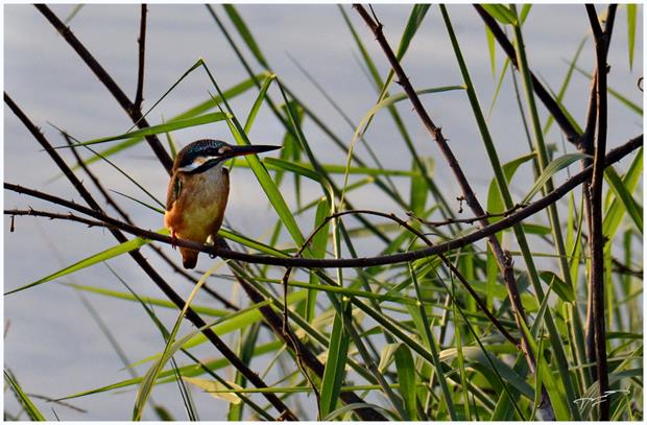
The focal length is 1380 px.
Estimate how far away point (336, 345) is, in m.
0.896
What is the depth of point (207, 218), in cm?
96.5
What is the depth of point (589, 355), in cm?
98.2
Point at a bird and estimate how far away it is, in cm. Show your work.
Position in the image: (200, 191)
Endpoints: (183, 264), (220, 140)
Size in the image = √((220 - 183)² + (264 - 140)²) = 129 px
True size ≈ 9.3 cm
Depth = focal length · true size / size in the image = 1380 · 9.3 / 129 = 99.5 cm
